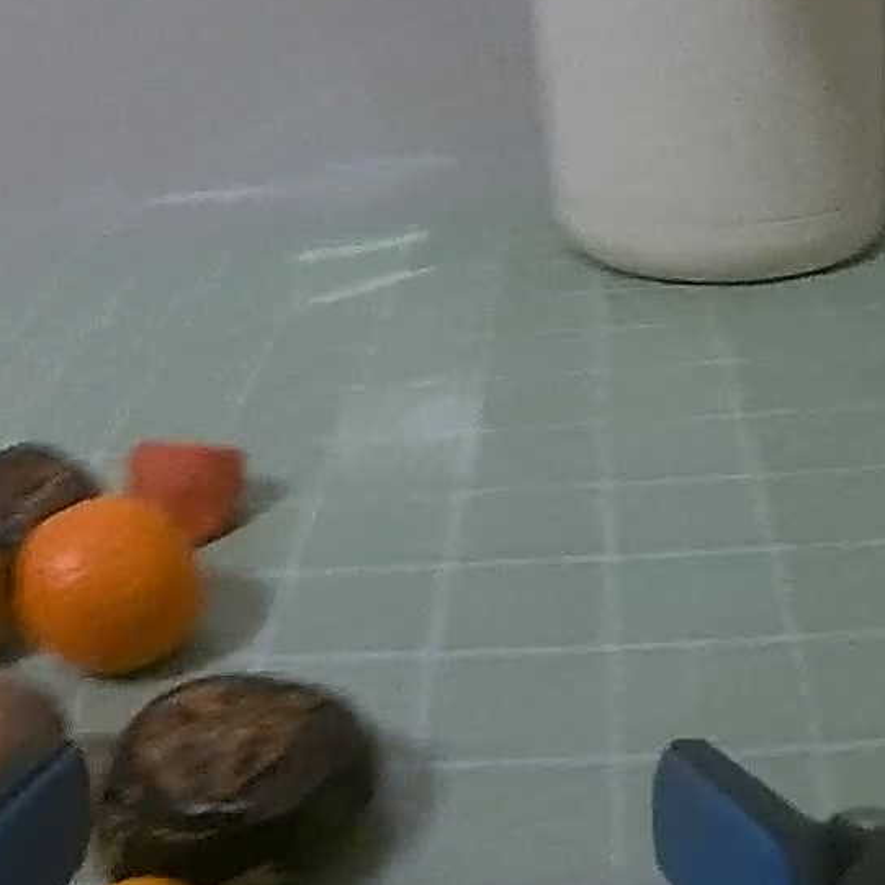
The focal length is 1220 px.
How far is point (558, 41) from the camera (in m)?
0.40
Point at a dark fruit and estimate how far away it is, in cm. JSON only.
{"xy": [236, 781], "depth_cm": 18.2}
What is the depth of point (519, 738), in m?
0.22
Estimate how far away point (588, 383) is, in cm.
35.3
